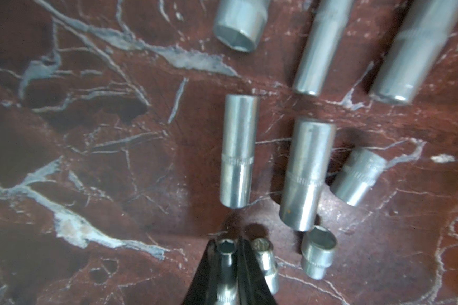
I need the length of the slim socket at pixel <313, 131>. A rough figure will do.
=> Along its longest axis, the slim socket at pixel <313, 131> measures 5 cm.
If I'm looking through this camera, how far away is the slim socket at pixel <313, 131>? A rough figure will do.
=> The slim socket at pixel <313, 131> appears at a camera distance of 7 cm.
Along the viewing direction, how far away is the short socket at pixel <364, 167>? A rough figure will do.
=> The distance between the lens and the short socket at pixel <364, 167> is 8 cm.
